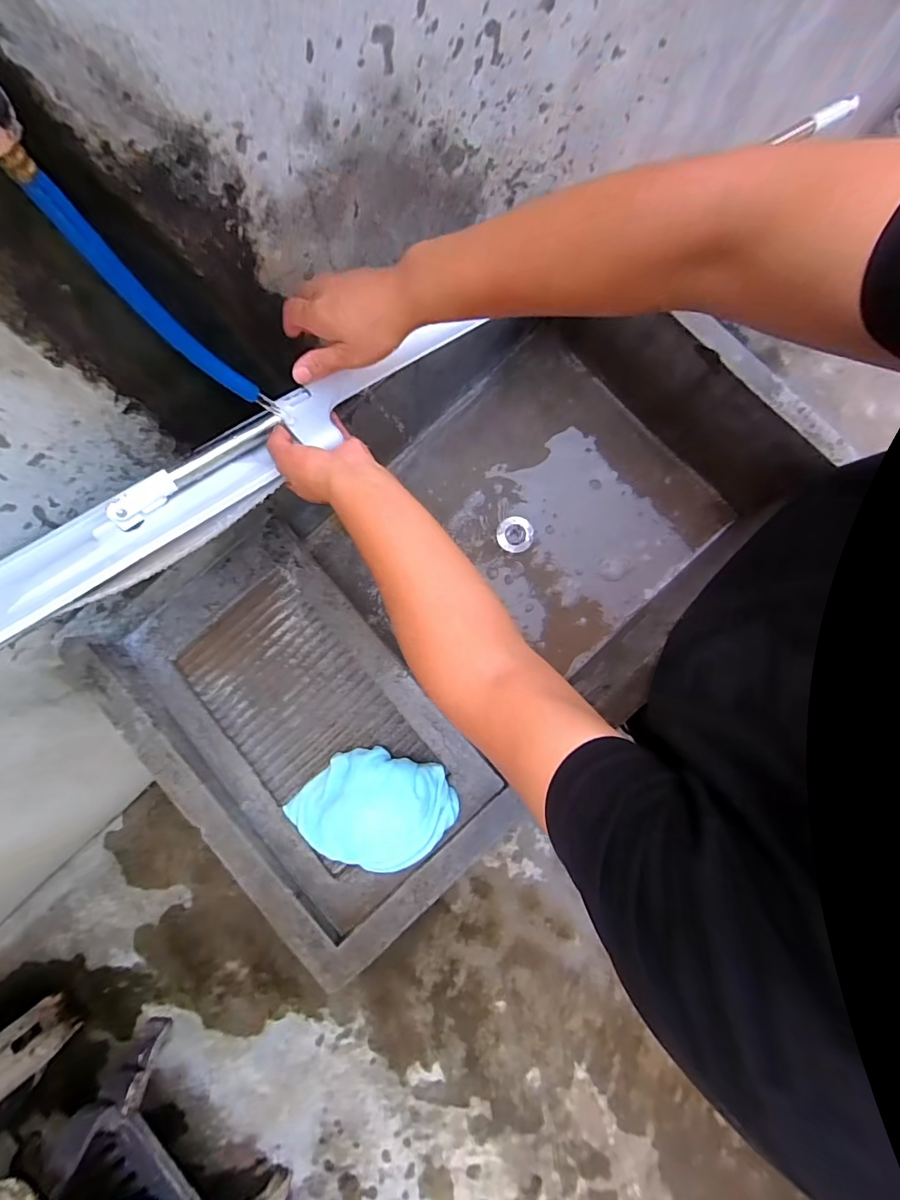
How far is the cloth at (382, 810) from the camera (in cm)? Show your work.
Endpoints: (282, 808), (460, 808)
Physical size ≈ 20.7 cm
Size in the image = 460 − 282 = 178 px
Focal length ≈ 490 px
Depth = focal length × physical size / size in the image = 490 × 20.7 / 178 = 57.0 cm
